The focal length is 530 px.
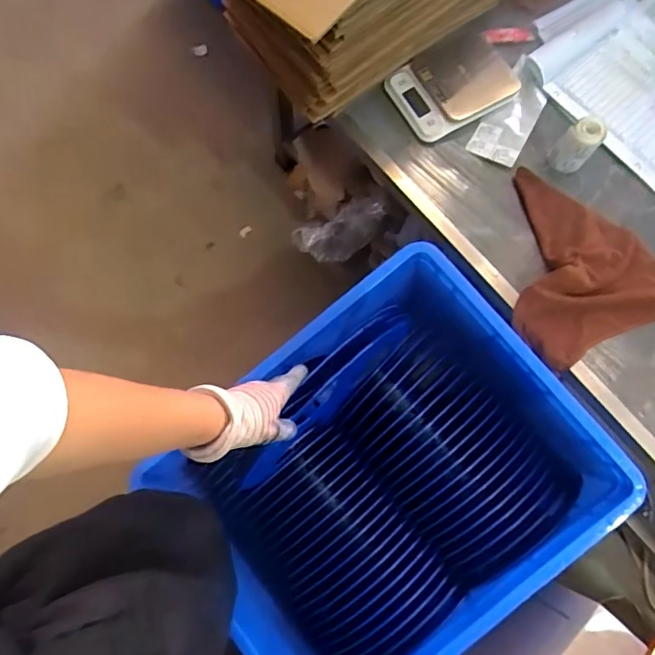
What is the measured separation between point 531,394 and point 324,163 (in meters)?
0.658

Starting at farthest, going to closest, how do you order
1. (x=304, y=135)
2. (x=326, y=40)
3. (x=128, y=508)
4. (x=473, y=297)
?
(x=304, y=135)
(x=473, y=297)
(x=326, y=40)
(x=128, y=508)

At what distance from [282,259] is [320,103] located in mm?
505

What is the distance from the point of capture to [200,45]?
1467mm

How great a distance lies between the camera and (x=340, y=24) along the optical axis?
0.699 meters

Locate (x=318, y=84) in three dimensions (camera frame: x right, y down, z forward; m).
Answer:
(-0.014, -0.364, 0.800)

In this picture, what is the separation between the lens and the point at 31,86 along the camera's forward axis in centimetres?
132.1

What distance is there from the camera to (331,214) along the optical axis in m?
1.235

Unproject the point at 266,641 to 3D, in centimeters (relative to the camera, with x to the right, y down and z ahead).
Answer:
(-9.0, 46.6, 79.3)

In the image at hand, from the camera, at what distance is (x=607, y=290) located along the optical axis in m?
0.811

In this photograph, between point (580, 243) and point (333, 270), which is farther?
point (333, 270)

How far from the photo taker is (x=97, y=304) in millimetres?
1412

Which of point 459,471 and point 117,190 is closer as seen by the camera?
point 459,471

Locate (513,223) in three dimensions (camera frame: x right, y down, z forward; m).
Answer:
(0.300, -0.167, 0.859)

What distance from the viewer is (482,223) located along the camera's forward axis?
86.6cm

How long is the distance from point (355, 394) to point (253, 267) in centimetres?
56.7

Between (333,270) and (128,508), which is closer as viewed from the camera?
(128,508)

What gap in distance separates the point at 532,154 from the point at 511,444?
470 mm

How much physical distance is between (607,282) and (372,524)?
520mm

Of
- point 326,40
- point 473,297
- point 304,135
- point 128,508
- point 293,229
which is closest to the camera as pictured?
point 128,508

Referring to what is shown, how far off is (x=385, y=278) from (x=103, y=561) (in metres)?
0.532

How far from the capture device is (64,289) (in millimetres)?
1432

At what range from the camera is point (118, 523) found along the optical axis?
1.741 ft
